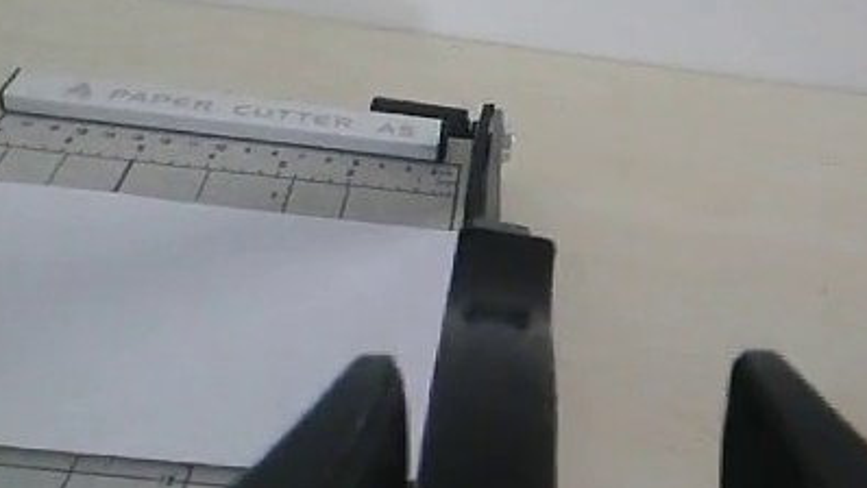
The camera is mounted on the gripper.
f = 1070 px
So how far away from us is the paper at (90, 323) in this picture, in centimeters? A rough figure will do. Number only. 33
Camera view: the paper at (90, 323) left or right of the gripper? left
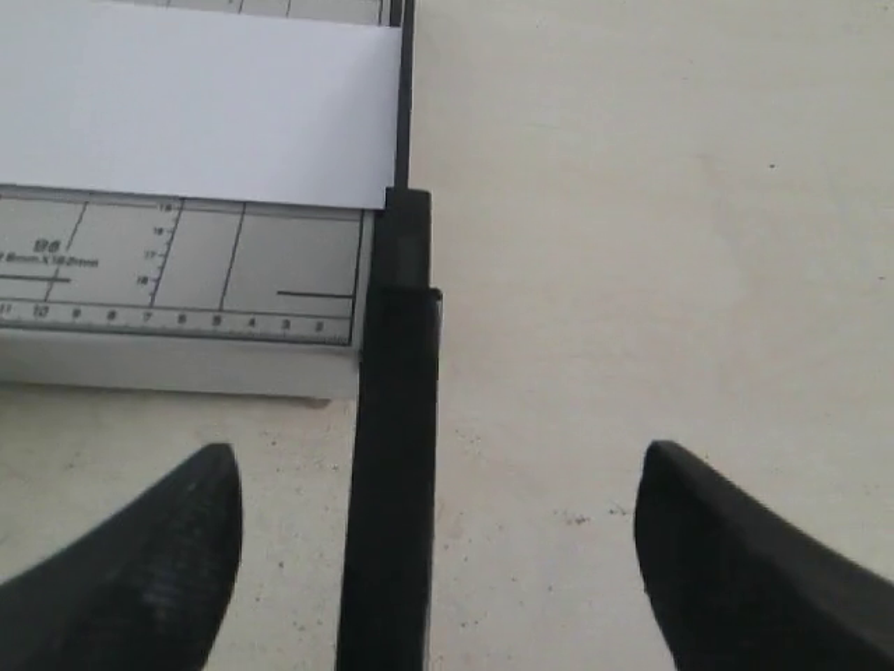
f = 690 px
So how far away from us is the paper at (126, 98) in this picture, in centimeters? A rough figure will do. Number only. 25
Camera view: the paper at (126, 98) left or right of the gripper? left
